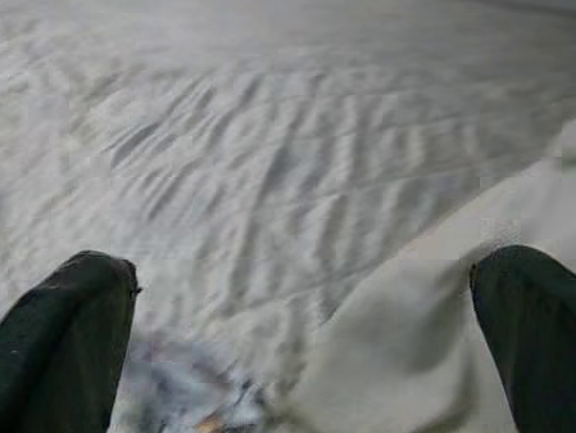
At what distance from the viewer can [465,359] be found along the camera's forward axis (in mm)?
258

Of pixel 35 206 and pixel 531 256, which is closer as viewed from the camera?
pixel 531 256

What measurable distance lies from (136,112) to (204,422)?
0.40m

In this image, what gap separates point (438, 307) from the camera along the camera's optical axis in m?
0.26

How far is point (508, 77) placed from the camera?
82.1 centimetres

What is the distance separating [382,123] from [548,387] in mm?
556

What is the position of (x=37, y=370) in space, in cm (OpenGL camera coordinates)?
(-3.0, -1.8, -6.0)

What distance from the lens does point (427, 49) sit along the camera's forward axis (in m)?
0.88

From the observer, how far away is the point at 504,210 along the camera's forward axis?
0.27 m

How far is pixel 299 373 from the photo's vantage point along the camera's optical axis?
0.31 meters

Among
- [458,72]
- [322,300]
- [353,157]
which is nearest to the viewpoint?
[322,300]

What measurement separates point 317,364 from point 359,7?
0.89 m

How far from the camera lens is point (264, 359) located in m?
0.31

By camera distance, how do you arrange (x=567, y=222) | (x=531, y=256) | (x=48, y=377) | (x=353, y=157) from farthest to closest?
(x=353, y=157), (x=567, y=222), (x=531, y=256), (x=48, y=377)

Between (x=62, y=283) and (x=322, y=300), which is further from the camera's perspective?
(x=322, y=300)

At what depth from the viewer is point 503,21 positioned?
3.497ft

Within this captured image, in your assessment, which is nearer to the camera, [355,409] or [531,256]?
[531,256]

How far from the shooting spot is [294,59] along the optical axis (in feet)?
2.46

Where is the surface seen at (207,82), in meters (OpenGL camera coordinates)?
(-0.100, 0.163, -0.648)

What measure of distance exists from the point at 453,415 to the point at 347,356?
0.06m

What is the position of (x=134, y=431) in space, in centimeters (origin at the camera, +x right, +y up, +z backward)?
(-8.0, -11.1, -26.5)

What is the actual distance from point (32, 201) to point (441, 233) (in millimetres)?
318

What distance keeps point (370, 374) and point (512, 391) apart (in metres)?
0.19
